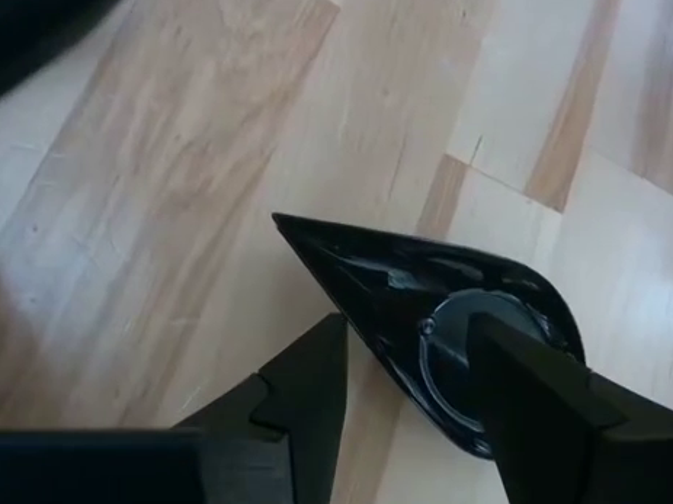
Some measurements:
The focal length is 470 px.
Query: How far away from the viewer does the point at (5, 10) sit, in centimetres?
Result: Approximately 11.2cm.
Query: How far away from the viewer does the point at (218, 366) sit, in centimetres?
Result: Approximately 11.3cm.
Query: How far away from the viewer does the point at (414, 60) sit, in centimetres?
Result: Approximately 13.7cm.
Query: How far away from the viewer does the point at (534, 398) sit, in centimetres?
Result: Approximately 7.1cm.
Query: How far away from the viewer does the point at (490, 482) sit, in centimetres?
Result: Approximately 12.4cm.
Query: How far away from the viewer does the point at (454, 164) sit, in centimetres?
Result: Approximately 13.5cm.
